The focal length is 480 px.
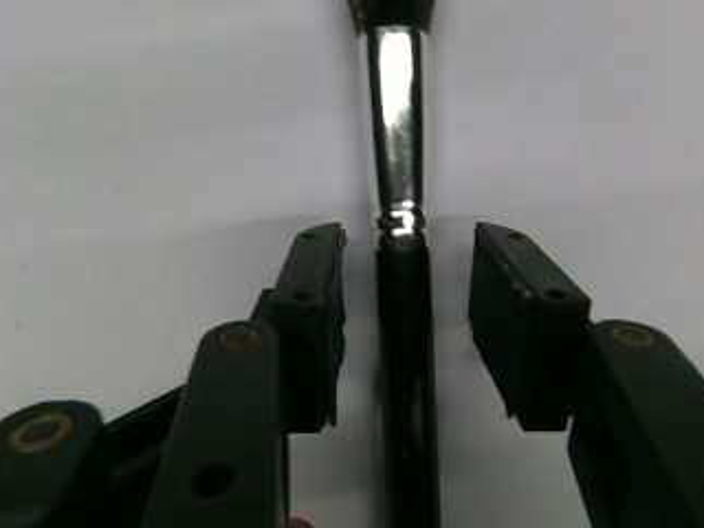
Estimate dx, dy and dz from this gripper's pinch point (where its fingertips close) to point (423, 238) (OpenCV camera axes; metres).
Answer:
(-0.002, -0.007, -0.020)

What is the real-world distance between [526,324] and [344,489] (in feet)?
0.21

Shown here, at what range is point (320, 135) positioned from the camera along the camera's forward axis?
0.11 m

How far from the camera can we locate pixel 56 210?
11.0 centimetres

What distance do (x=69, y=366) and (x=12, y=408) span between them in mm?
16

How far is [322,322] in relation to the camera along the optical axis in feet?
0.22

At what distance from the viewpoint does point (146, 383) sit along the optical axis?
110 mm

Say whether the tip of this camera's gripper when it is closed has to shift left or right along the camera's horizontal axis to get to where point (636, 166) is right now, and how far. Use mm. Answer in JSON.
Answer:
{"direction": "right", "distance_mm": 49}

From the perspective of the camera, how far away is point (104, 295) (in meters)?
0.11

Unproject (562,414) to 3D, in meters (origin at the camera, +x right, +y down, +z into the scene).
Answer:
(0.032, 0.023, 0.071)

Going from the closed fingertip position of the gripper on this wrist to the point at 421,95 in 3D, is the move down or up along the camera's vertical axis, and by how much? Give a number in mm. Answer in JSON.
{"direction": "up", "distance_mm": 34}

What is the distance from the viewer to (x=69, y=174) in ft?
0.36

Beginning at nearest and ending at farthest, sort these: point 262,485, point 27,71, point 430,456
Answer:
point 262,485
point 430,456
point 27,71

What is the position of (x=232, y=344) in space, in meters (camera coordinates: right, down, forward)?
(-0.015, 0.010, 0.063)

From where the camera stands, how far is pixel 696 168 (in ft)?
0.34

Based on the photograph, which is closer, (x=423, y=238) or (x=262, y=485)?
(x=262, y=485)

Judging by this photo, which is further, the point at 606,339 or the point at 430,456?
the point at 430,456

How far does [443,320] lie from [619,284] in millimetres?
41

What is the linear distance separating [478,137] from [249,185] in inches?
2.06

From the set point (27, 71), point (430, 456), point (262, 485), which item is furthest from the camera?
point (27, 71)

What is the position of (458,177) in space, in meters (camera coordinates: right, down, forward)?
(0.024, -0.020, 0.106)

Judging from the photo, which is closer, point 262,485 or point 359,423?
point 262,485

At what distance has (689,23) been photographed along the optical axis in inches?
4.08

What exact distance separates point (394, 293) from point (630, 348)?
41 millimetres

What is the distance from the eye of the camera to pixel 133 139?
0.11m

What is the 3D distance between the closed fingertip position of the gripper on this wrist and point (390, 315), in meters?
0.02

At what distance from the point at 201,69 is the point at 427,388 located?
0.08 meters
